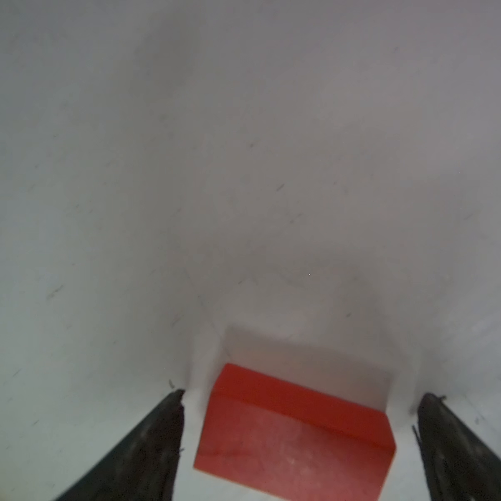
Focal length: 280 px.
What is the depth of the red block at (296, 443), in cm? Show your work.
True size: about 5.8 cm
Edges: (206, 415), (386, 472)
Size in pixels = sqrt((386 - 206)^2 + (472 - 415)^2) = 189 px
Distance from the camera = focal length * true size / size in pixels = 280 * 5.8 / 189 = 8.6 cm
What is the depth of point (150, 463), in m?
0.080
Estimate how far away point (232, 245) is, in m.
0.093
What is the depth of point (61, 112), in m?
0.088
